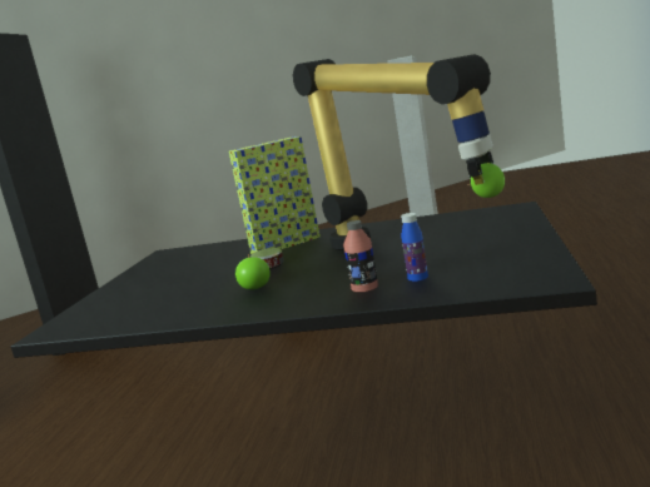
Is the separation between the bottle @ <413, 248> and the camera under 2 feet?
nope
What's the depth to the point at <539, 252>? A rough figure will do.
4 feet
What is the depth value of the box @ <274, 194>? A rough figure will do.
5 feet
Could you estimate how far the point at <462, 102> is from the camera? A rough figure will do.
4 feet
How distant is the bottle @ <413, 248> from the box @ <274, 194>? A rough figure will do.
2 feet
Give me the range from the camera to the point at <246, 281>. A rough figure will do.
4 feet
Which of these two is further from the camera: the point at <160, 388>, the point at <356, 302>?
the point at <160, 388>
